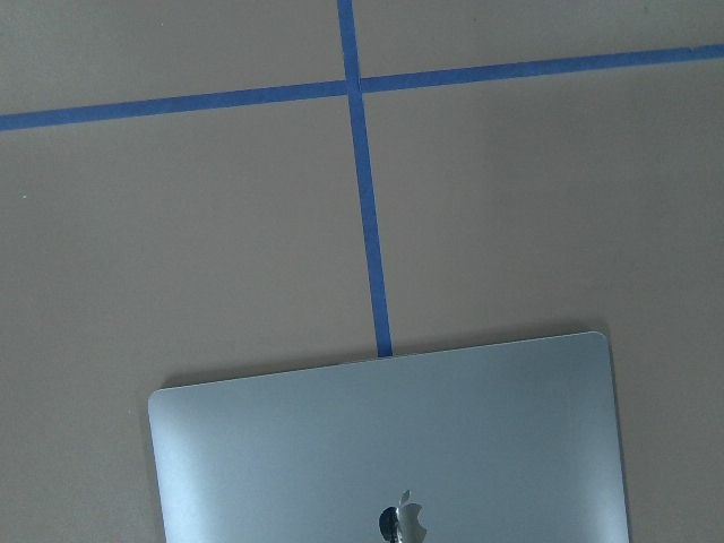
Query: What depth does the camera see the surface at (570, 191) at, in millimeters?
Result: 359
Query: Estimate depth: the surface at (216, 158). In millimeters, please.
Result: 347
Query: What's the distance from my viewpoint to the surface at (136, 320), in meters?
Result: 0.347
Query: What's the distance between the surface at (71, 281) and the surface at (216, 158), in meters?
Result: 0.124
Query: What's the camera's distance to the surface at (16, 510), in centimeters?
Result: 34.5
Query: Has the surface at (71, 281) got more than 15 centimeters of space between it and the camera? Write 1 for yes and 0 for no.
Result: 1
